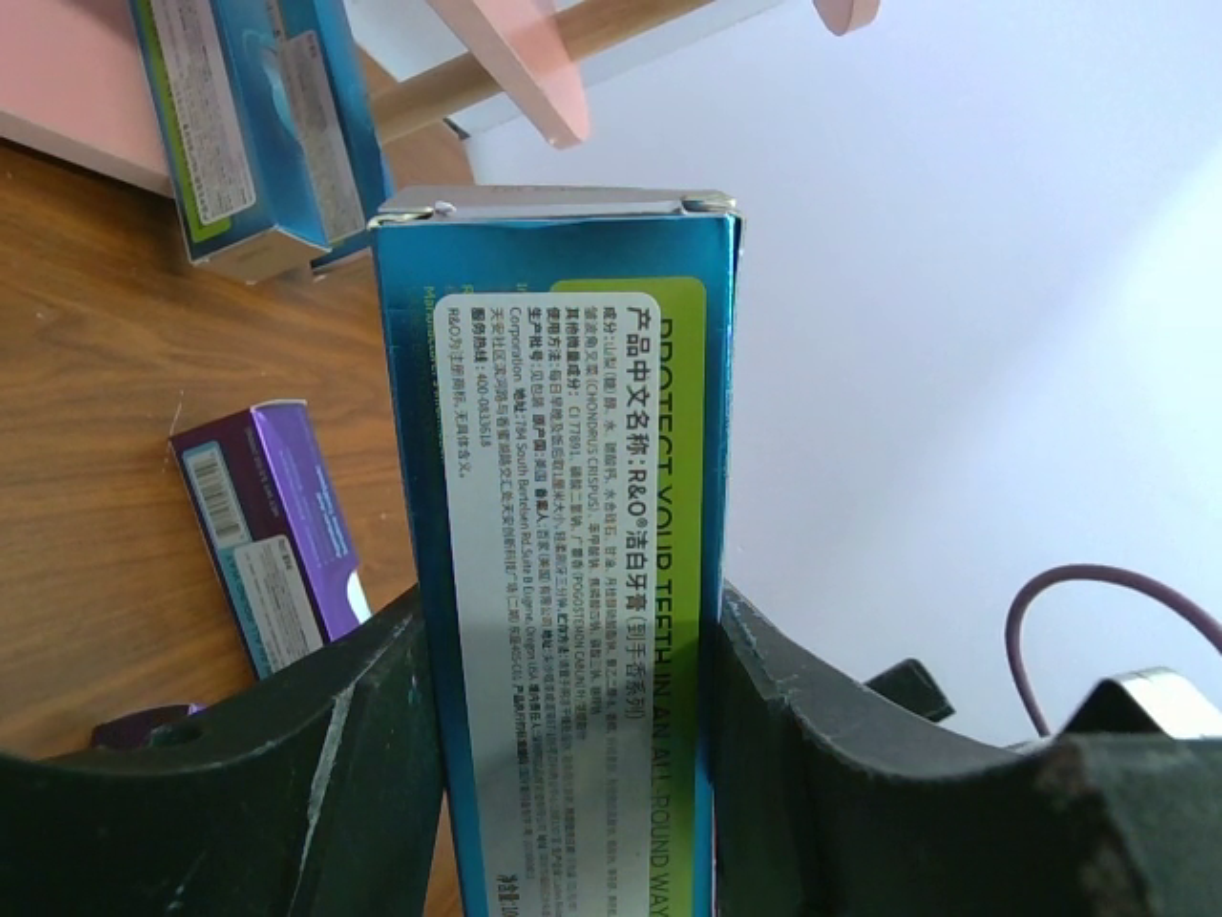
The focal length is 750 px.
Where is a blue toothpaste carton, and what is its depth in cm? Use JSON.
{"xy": [558, 319], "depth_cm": 10.3}
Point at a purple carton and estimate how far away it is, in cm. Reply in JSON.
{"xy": [252, 467], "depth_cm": 32.0}
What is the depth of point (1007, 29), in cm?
76.8
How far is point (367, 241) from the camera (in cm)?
41.2
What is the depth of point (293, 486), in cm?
32.6
